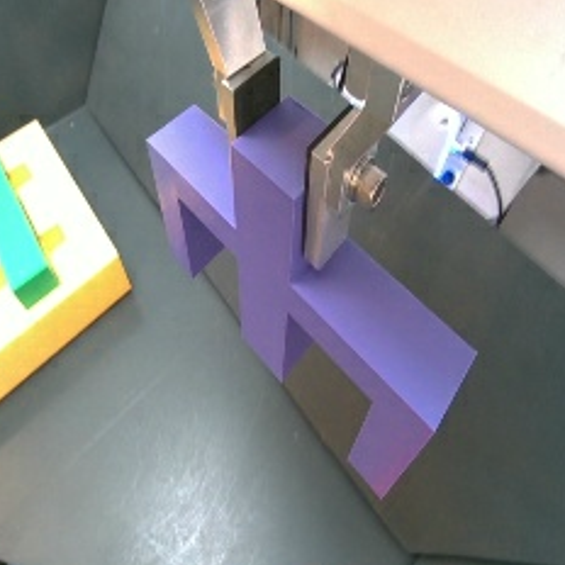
**If you measured straight from the spot at pixel (291, 442) to the spot at pixel (534, 220) with a ruler, what would you get? [inches] Digits only.**
15.7

**If you measured straight from the spot at pixel (488, 186) to the spot at pixel (439, 249) with a ruler, what would you get? [inches] Digits only.**
9.6

**If you measured straight from the spot at pixel (57, 451) to the spot at pixel (79, 422) with a ruler, what would you get? [inches] Digits only.**
1.1

**Range to the spot at pixel (488, 186)? [inches] Digits only.**
19.7

**Is the spot at pixel (439, 249) at less than 28 inches from the camera?**
Yes

**Is it the case that the spot at pixel (291, 442) is closer to the camera than the spot at pixel (534, 220)?**
Yes

**From this vantage point, how far off is the spot at pixel (57, 451)? [inches] Digits only.**
14.4

**what depth is the spot at pixel (79, 422) at
[inches] Digits only.**
15.0

